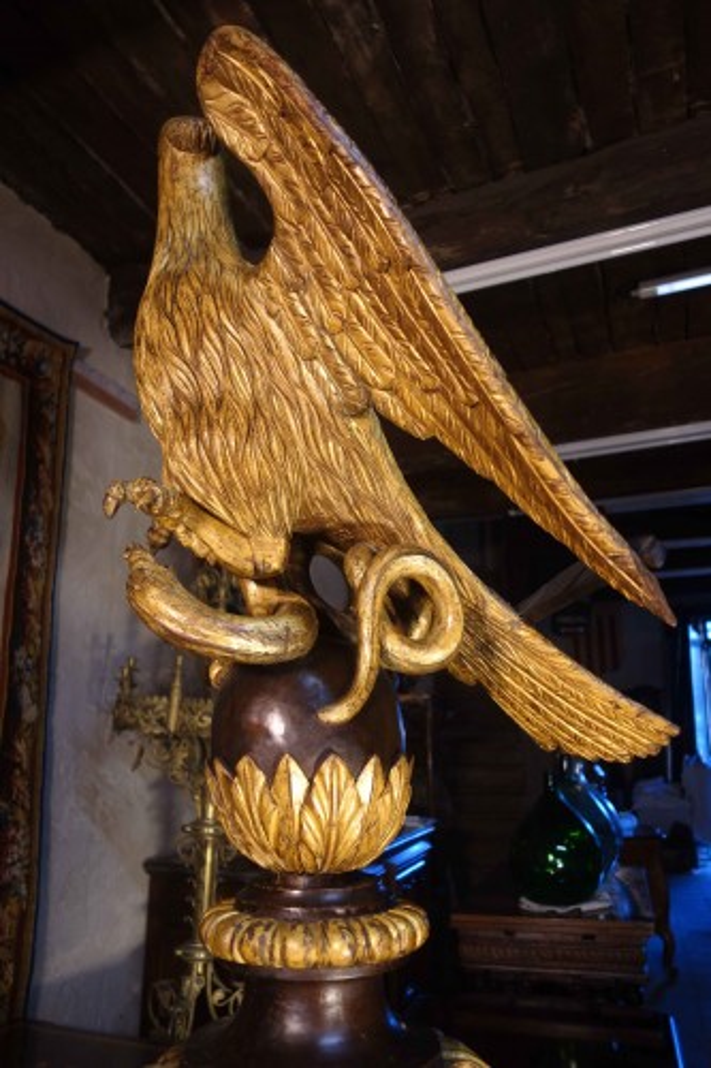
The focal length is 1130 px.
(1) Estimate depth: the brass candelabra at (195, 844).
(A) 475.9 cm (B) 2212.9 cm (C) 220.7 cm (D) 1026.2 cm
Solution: (C)
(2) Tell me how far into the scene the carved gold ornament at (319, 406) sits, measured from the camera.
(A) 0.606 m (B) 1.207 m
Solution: (B)
